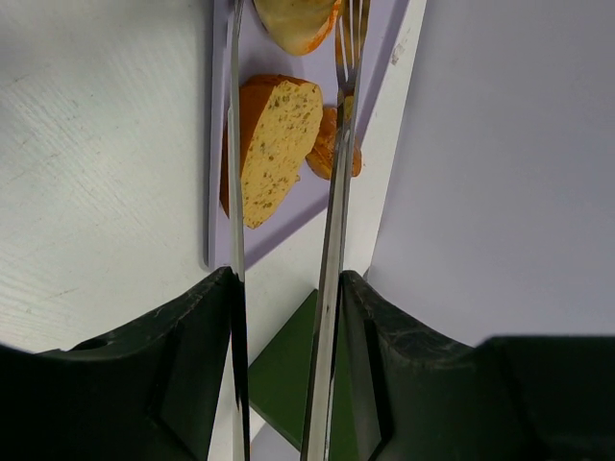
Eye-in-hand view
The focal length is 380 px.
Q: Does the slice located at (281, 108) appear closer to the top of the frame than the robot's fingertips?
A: Yes.
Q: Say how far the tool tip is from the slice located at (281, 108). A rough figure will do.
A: 12 centimetres.
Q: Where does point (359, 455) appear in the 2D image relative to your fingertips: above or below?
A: Below.
